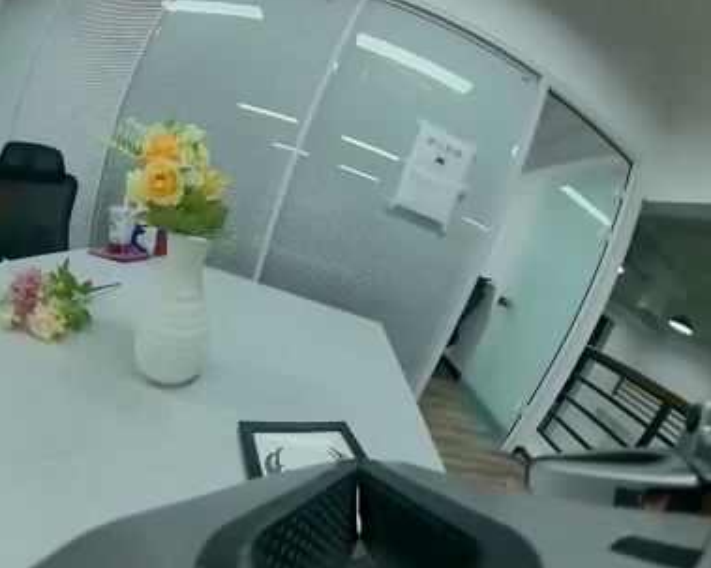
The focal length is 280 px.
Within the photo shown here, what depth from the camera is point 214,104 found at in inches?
50.93

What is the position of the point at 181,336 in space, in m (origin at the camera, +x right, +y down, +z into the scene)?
(-0.215, 0.061, 0.312)

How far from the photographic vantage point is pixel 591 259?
1635 millimetres

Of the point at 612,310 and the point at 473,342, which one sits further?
the point at 612,310

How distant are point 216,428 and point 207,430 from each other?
1.2 centimetres

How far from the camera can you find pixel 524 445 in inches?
64.89

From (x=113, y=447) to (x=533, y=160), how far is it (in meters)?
2.441

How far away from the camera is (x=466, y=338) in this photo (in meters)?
2.668

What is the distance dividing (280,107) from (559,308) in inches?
85.24

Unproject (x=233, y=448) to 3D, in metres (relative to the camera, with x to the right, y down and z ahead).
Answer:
(-0.138, 0.183, 0.270)

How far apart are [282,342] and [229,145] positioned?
1.225 metres

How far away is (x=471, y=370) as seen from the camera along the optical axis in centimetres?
240.2

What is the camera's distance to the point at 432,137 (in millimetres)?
1391

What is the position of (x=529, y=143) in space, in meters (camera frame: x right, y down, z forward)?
(0.984, -0.825, 1.407)

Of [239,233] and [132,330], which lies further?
[239,233]

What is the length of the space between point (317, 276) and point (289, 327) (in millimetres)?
806

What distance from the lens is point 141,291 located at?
1.877 feet

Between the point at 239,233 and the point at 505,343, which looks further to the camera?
the point at 505,343

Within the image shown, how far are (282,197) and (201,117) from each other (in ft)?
2.090

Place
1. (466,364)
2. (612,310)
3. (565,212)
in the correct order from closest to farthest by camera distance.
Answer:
(565,212), (466,364), (612,310)

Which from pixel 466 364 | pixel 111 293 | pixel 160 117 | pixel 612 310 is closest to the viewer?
pixel 111 293

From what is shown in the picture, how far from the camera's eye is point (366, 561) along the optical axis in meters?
0.186

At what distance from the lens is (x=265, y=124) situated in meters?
1.332
